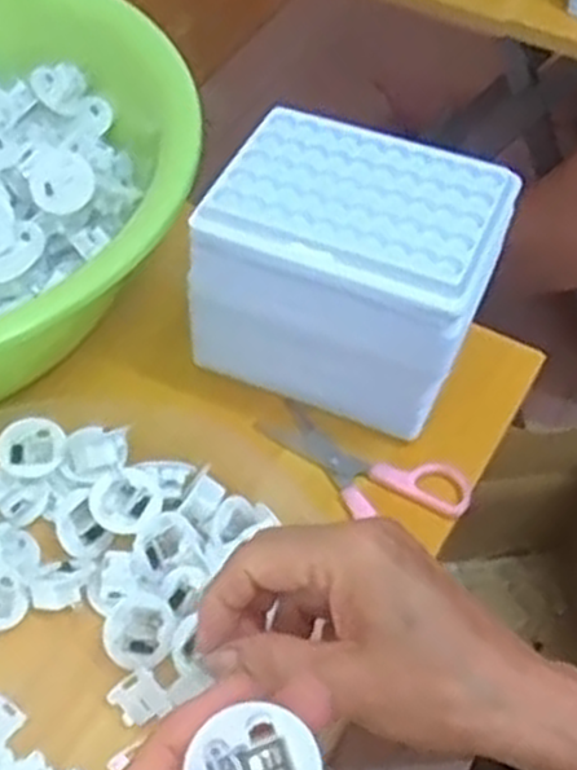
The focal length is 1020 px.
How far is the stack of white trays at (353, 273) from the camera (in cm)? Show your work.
Opposite edges: (191, 213), (475, 316)
Actual size ≈ 15.0 cm
Size in the image = √((475 - 191)² + (316 - 213)²) = 302 px
Depth = focal length · actual size / size in the image = 1020 · 15.0 / 302 = 50.7 cm
